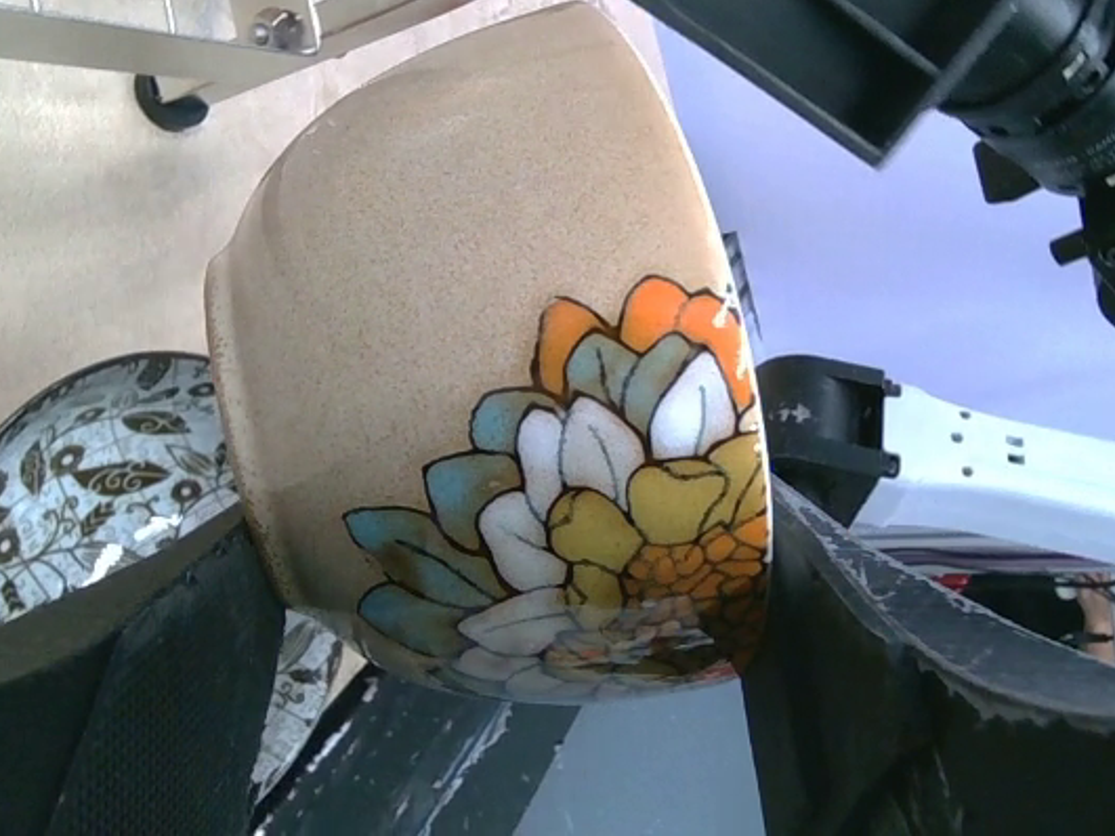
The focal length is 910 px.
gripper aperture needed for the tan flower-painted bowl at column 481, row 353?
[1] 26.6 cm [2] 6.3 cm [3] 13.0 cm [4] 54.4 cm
[2]
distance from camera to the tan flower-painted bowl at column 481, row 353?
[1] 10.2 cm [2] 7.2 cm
[1]
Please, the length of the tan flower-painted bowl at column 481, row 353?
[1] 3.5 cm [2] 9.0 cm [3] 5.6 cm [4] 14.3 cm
[2]
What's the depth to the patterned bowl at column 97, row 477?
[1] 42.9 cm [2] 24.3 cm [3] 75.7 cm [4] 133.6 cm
[2]
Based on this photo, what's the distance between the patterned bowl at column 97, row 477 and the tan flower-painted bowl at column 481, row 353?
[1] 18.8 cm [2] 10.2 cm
[1]
